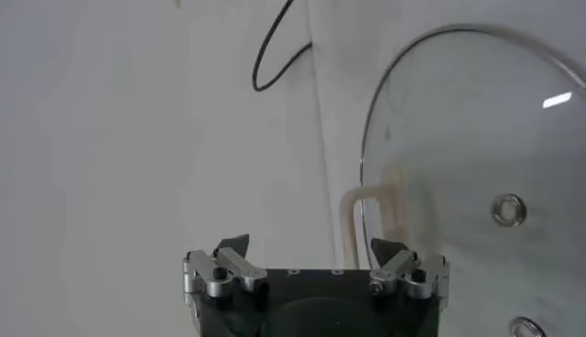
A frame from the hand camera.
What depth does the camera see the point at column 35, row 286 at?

47.0 centimetres

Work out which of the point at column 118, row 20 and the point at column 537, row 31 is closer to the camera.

the point at column 537, row 31

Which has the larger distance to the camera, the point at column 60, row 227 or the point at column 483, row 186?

the point at column 60, row 227

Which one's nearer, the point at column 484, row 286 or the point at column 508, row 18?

the point at column 508, row 18

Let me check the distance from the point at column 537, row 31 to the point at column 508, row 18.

1.8 centimetres

